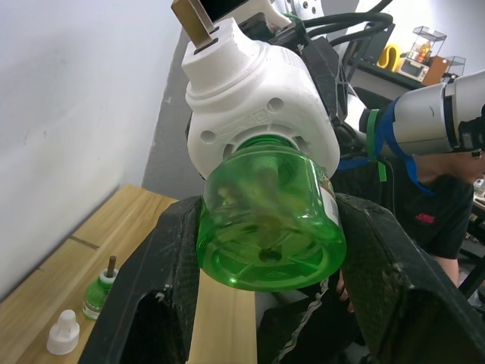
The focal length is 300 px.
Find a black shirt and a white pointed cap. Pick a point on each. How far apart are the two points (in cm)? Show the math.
Black shirt: at (439, 205), depth ≈ 83.2 cm
White pointed cap: at (62, 334), depth ≈ 29.6 cm
Offset in the image plane ≈ 73.2 cm
Depth offset = 83.2 - 29.6 = 53.6 cm
Distance = √(offset in the image plane² + depth offset²) = √(73.2² + 53.6²) = 90.7 cm
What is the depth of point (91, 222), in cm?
47.7
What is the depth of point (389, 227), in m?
0.071
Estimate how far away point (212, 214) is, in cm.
8.3
